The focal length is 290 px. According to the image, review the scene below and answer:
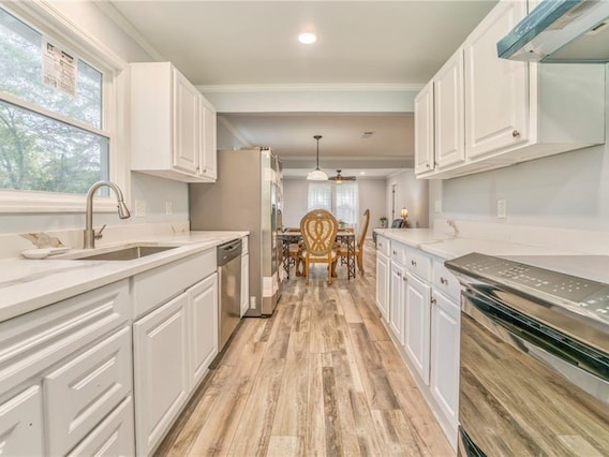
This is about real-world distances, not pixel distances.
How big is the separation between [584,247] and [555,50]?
2.66 feet

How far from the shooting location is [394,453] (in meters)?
1.30

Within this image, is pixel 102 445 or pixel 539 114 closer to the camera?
pixel 102 445

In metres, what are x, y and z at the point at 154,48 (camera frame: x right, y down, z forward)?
(-1.21, -1.45, 2.33)

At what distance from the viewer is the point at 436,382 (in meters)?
1.46

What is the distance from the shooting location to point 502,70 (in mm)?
1348

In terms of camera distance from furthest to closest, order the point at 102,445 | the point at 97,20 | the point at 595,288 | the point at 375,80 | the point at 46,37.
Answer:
the point at 375,80 → the point at 97,20 → the point at 46,37 → the point at 102,445 → the point at 595,288

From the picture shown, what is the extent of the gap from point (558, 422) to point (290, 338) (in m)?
2.07

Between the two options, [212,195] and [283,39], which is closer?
[283,39]

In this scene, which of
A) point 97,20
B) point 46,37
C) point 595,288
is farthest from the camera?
point 97,20

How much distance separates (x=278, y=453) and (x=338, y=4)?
8.22 feet

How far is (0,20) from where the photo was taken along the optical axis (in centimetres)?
127

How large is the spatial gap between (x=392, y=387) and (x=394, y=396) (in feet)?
0.29

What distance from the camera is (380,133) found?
4.87 m

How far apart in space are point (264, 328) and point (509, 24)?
2.71 m

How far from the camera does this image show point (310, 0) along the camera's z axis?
1778mm

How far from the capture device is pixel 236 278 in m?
2.50

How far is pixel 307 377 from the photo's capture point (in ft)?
6.31

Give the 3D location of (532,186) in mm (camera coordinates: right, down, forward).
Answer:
(1243, -231, 1561)

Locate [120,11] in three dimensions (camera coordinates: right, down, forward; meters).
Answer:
(-1.21, -1.43, 1.90)

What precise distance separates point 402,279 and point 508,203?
82 centimetres

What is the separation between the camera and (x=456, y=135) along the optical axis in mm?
1800

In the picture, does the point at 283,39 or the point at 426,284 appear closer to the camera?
the point at 426,284
